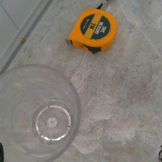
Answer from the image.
Measured from the fingertips, the rounded orange tape measure at [92, 30] is 18 centimeters away.
